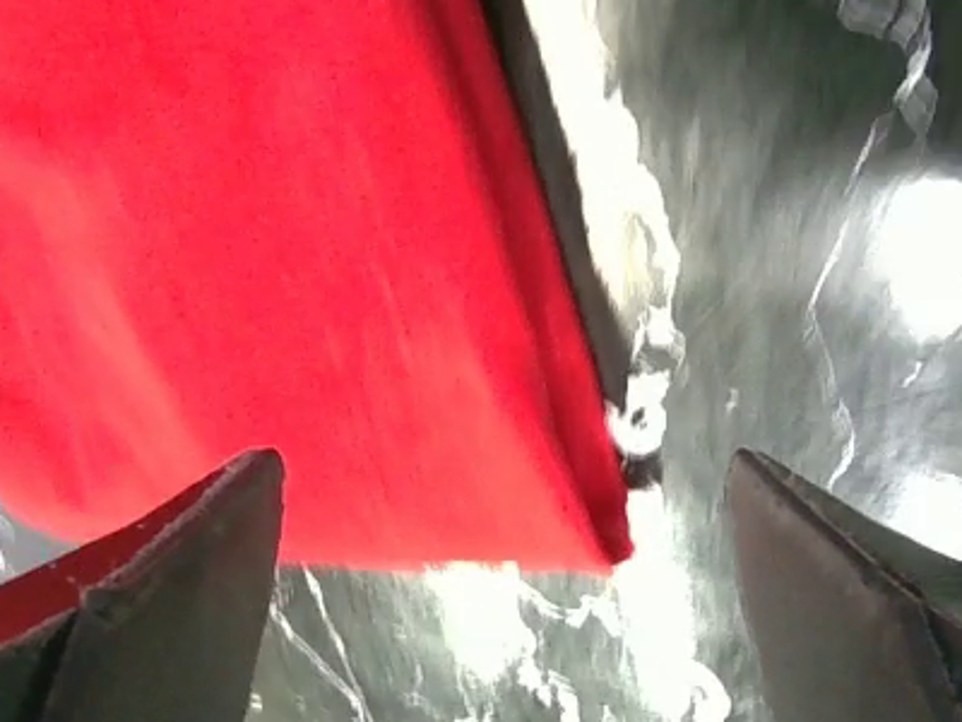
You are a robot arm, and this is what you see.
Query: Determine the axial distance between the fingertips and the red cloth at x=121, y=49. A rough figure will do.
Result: around 8 cm
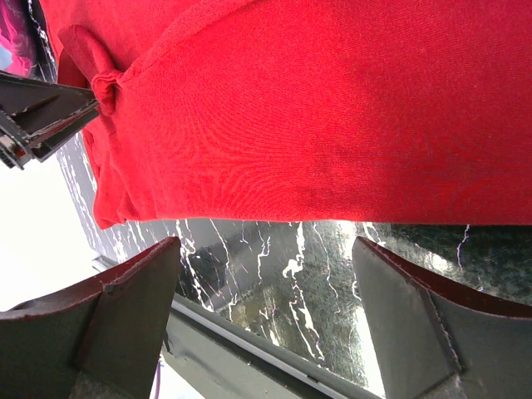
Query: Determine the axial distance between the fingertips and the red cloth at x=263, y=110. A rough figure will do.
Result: around 8 cm
